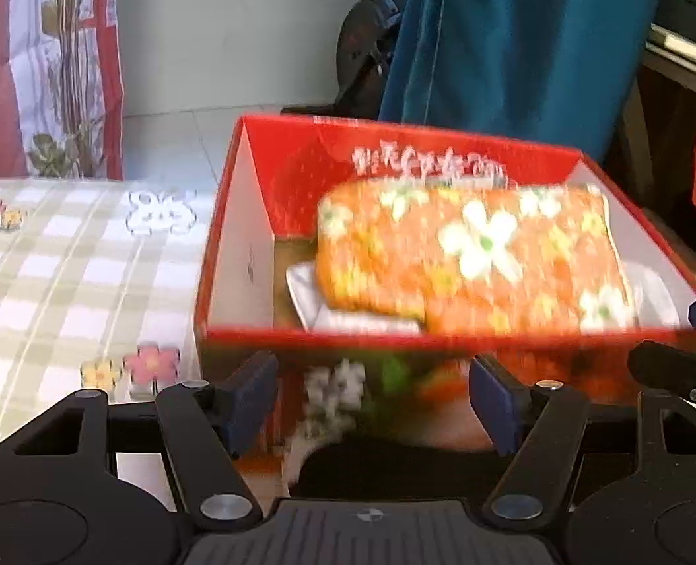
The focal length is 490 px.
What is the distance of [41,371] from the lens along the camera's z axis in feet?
0.977

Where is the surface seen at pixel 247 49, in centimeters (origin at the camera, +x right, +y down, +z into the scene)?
(-41.4, -92.3, 179.5)

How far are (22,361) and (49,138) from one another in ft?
1.701

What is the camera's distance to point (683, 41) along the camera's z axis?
43.5 centimetres

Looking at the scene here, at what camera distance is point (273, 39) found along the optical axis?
1799 mm

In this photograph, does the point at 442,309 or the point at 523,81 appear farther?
the point at 523,81

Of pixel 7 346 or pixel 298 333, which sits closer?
pixel 298 333

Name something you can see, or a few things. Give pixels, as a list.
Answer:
- open red box [242, 209]

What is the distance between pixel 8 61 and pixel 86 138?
0.299 metres

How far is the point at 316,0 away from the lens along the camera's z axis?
173.2cm

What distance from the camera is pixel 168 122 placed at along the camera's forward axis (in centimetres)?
179.4

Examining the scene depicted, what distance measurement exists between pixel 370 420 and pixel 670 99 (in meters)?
0.838

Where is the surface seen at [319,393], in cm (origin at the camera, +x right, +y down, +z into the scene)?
(-1.3, 5.0, 21.9)

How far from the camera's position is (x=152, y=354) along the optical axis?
0.331 metres

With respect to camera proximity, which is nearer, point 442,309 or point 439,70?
point 442,309

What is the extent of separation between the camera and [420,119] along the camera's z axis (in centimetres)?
51.7

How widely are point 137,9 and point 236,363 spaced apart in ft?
6.080

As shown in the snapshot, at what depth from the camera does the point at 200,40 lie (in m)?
1.706
